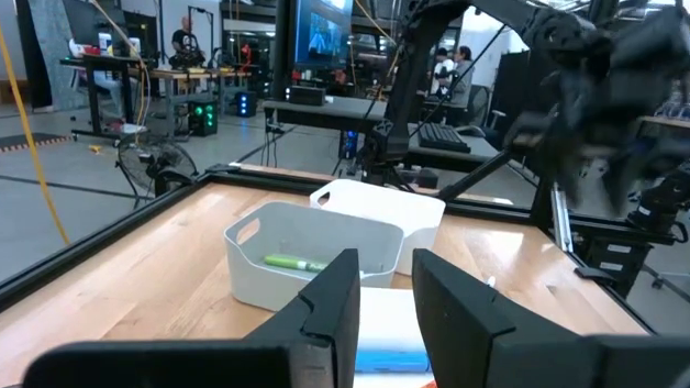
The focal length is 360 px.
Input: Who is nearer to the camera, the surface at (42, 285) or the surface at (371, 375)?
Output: The surface at (371, 375)
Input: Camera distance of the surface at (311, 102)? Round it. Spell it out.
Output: Four feet
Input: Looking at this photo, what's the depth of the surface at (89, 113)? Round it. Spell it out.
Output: Twelve feet
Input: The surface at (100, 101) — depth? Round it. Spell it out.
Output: Twelve feet
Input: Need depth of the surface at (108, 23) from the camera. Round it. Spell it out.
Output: Twelve feet
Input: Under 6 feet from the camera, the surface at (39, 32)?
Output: No
